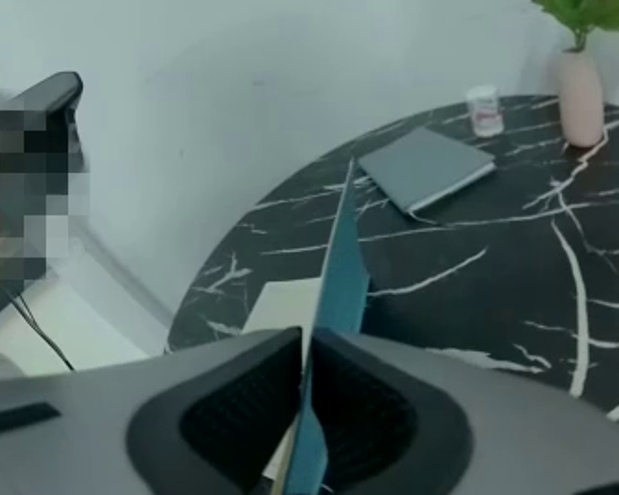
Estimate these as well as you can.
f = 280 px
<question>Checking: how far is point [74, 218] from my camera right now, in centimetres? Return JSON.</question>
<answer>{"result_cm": 53.5}</answer>
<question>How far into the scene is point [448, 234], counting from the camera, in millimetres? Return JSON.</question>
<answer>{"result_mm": 300}</answer>
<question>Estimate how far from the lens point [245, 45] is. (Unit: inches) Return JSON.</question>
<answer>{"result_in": 20.1}</answer>
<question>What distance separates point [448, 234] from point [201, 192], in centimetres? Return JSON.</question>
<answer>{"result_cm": 54.8}</answer>
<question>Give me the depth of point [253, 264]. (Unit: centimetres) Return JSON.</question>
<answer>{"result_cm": 46.1}</answer>
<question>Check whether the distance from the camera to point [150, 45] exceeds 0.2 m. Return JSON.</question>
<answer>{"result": true}</answer>
